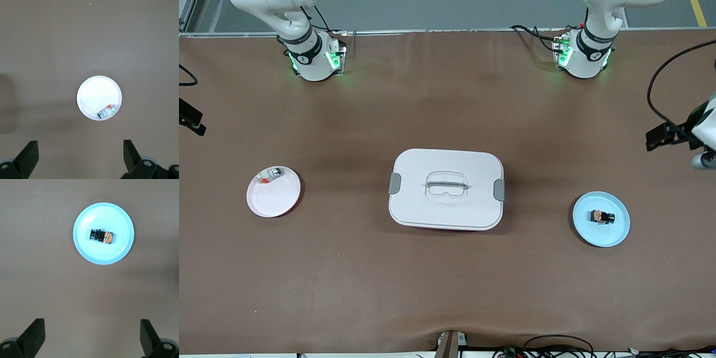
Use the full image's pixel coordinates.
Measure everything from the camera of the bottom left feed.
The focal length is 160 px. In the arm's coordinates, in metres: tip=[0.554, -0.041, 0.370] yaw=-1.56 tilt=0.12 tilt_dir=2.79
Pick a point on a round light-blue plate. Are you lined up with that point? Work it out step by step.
Round light-blue plate: pixel (89, 250)
Going straight down, the gripper lands at: (104, 263)
Gap right in the image ≈ -0.048 m
Gap up in the image ≈ 0.041 m
Image right, in the arm's axes = (cos(yaw), sin(yaw)) = (cos(-1.56), sin(-1.56)) = (0.011, -1.000)
Image up, in the arm's axes = (-sin(yaw), cos(yaw)) = (1.000, 0.011)
Move = gap right · image right + gap up · image up = -0.048 · (0.011, -1.000) + 0.041 · (1.000, 0.011) = (0.040, 0.048) m
Target = tip + move = (0.554, -0.041) + (0.040, 0.048) = (0.594, 0.007) m
Length of the move = √(0.040² + 0.048²) = 0.062 m
Lined up (within 0.02 m)? 0.062 ≥ 0.02, so no
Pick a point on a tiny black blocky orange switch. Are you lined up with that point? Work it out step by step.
Tiny black blocky orange switch: pixel (102, 236)
Going straight down, the gripper lands at: (104, 263)
Gap right in the image ≈ -0.005 m
Gap up in the image ≈ 0.085 m
Image right, in the arm's axes = (cos(yaw), sin(yaw)) = (cos(-1.56), sin(-1.56)) = (0.011, -1.000)
Image up, in the arm's axes = (-sin(yaw), cos(yaw)) = (1.000, 0.011)
Move = gap right · image right + gap up · image up = -0.005 · (0.011, -1.000) + 0.085 · (1.000, 0.011) = (0.085, 0.006) m
Target = tip + move = (0.554, -0.041) + (0.085, 0.006) = (0.639, -0.035) m
Length of the move = √(0.085² + 0.006²) = 0.085 m
Lined up (within 0.02 m)? 0.085 ≥ 0.02, so no
